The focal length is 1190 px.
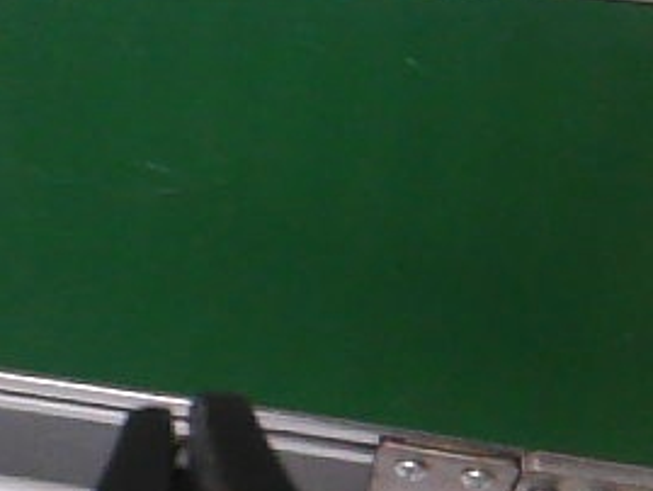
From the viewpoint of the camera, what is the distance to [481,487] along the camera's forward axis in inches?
11.92

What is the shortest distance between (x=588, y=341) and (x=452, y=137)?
0.225ft

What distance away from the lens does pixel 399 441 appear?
11.55 inches

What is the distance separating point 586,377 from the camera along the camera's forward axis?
305 mm

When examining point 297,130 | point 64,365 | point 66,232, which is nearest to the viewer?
point 64,365

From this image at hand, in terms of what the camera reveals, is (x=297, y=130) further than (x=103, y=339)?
Yes

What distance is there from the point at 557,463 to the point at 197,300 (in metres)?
0.094

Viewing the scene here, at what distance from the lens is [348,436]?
0.295 metres

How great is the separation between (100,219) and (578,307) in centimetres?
12.6

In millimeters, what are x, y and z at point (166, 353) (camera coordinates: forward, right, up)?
(299, -40, -27)

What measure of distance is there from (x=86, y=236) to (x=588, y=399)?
0.435 ft

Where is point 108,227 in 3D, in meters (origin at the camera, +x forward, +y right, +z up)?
(0.316, -0.058, 0.005)

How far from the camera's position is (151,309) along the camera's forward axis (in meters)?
0.305

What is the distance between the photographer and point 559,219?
1.081 ft

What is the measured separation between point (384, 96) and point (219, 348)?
9.4cm

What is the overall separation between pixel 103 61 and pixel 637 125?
0.502ft

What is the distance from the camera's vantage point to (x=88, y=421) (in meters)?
0.303

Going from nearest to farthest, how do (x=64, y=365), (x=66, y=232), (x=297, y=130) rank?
1. (x=64, y=365)
2. (x=66, y=232)
3. (x=297, y=130)

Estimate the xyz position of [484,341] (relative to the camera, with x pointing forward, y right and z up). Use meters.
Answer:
(0.308, 0.039, -0.024)

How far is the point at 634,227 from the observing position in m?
0.330

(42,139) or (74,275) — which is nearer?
(74,275)

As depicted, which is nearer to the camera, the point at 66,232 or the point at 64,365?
the point at 64,365

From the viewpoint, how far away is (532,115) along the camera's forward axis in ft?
1.140
